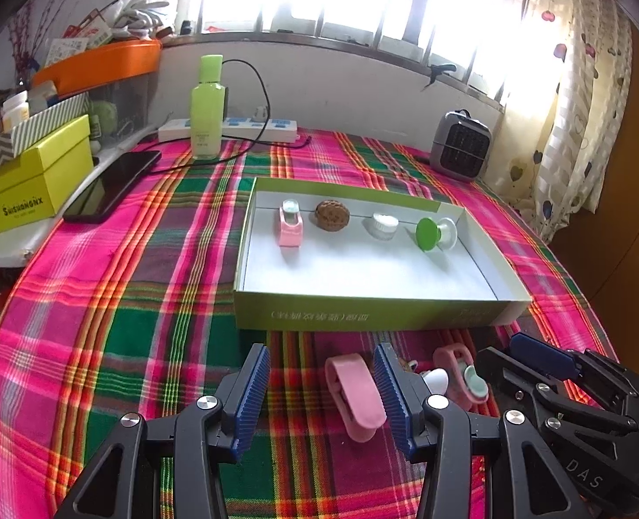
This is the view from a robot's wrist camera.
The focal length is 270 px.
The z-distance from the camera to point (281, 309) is 15 centimeters.
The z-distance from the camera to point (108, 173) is 27 centimeters.
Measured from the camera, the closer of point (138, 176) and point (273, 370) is point (273, 370).
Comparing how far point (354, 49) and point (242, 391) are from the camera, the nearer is point (242, 391).
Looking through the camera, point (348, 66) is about 52 centimeters away.
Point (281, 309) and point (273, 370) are 4 centimeters apart.
